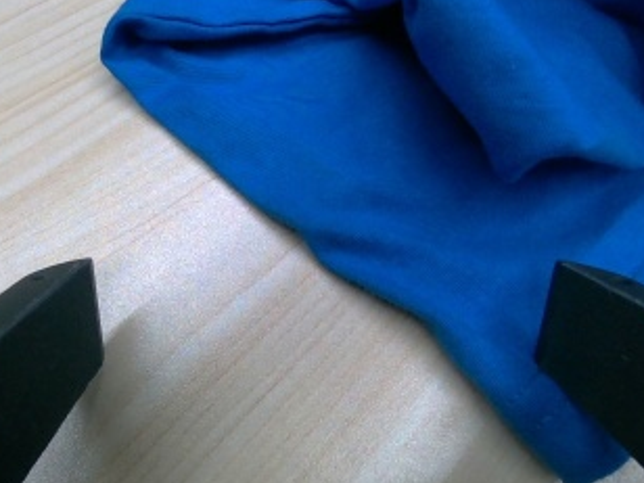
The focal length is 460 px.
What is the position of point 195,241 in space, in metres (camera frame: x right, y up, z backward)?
(-0.031, 0.000, -0.107)

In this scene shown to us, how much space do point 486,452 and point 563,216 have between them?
0.185 ft

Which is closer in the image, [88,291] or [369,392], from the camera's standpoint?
[88,291]

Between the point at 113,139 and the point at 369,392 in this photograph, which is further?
the point at 113,139

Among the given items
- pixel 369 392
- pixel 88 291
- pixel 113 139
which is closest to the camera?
pixel 88 291

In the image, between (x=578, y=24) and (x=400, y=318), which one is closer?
(x=400, y=318)

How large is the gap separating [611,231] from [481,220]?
0.090 ft

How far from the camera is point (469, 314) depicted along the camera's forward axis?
0.104 metres

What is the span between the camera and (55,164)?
0.113 metres

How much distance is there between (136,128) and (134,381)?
6.9cm

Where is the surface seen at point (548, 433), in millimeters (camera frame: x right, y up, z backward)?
(41, -36, -87)

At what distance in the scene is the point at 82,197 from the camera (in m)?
0.109

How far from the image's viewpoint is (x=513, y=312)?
9.8cm

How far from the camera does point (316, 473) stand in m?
0.087

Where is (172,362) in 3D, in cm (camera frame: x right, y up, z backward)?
(-3.2, -2.6, -9.3)

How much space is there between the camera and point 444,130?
0.126 metres

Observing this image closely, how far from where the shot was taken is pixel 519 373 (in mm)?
94

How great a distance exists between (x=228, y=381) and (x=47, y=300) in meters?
0.043

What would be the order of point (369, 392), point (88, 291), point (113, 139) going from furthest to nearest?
point (113, 139) → point (369, 392) → point (88, 291)

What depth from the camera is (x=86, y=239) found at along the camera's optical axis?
0.104 m

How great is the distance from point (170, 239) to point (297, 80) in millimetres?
59

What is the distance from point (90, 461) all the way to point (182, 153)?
7.6 centimetres

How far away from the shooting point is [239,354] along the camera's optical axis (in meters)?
0.096
